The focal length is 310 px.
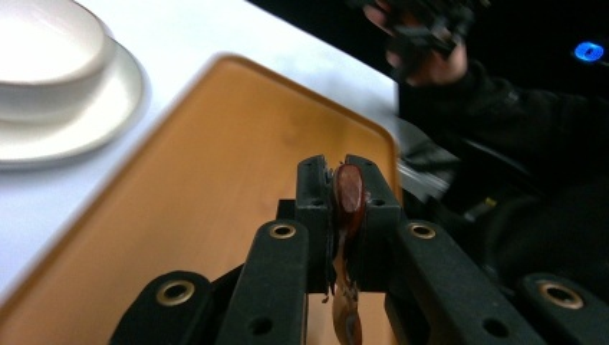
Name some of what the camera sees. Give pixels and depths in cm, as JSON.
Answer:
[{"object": "reddish handle", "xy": [348, 194], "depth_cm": 8.4}]

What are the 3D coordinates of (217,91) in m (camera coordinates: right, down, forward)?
(-0.102, -0.096, 0.365)

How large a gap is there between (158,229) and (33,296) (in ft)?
0.26

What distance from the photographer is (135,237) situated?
228mm

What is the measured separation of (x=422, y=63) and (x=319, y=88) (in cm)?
14.8

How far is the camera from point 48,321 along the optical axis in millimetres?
179

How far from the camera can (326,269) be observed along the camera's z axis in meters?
0.09

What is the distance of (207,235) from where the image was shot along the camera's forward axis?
0.25 meters

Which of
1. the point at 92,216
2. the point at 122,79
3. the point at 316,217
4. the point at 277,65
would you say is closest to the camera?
the point at 316,217

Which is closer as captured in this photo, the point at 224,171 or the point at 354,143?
the point at 224,171

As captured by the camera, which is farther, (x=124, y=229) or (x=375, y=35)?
(x=375, y=35)

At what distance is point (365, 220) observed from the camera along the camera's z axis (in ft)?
0.26

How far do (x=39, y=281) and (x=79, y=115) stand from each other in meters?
0.14

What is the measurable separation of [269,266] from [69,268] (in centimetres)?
20.4

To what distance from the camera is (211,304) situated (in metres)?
0.06

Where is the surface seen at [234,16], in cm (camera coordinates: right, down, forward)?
(-11.2, -25.1, 49.9)

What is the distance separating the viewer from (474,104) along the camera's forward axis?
0.42 metres

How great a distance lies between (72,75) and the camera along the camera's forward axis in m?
0.21
